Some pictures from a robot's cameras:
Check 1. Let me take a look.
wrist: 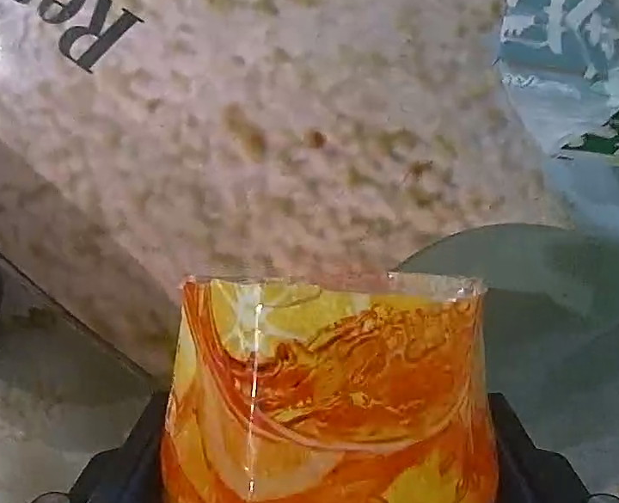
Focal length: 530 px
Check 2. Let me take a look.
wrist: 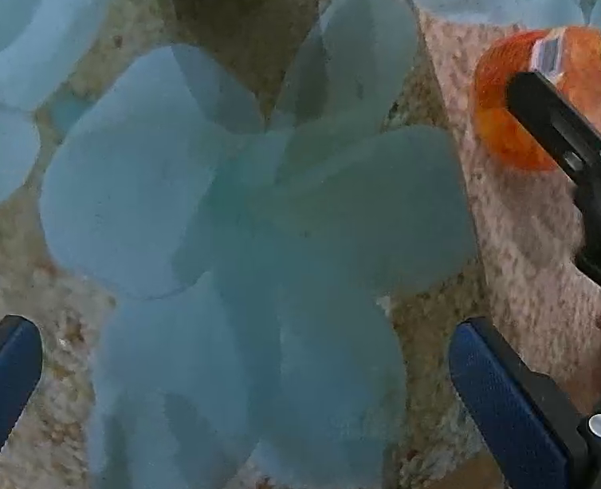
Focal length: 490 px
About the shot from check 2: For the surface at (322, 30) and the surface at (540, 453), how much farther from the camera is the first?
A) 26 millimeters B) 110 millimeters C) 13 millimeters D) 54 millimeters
B
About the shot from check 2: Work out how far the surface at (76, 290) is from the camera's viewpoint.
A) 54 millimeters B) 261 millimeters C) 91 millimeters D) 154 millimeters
D
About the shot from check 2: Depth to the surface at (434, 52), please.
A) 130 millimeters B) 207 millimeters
B
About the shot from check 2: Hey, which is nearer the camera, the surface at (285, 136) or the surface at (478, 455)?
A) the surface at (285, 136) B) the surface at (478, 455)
A
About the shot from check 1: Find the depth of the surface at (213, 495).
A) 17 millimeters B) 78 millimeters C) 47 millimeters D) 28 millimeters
B
